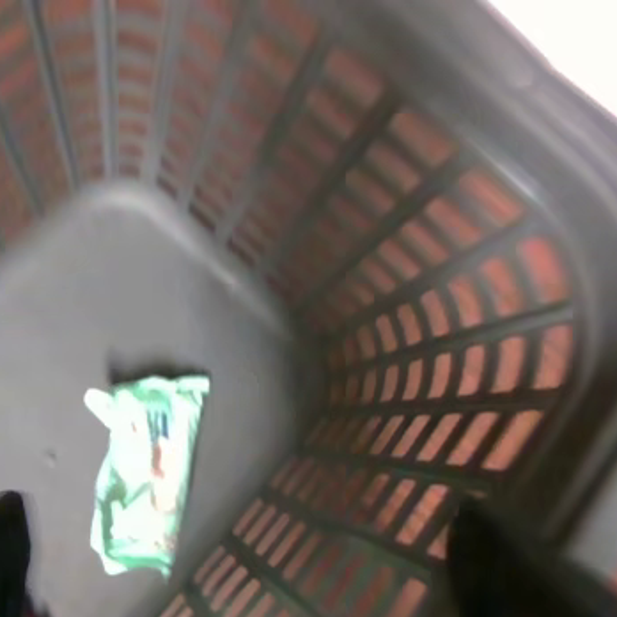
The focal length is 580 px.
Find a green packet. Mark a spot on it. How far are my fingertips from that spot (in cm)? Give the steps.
Where the fingertips would meet: pixel (230, 524), depth ≈ 9.5 cm
Green packet: pixel (148, 408), depth ≈ 34.3 cm
Ahead = object depth - fingertip depth = 34.3 - 9.5 = 24.8 cm
Right of the fingertips ≈ -5.2 cm
Down from the fingertips ≈ 1.9 cm
Straight-line distance = sqrt(ahead^2 + right^2 + down^2) = sqrt(24.8^2 + (-5.2)^2 + 1.9^2) = 25.4 cm
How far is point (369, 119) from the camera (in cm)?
23.6
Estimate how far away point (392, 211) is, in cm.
26.6
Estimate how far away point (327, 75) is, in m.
0.233
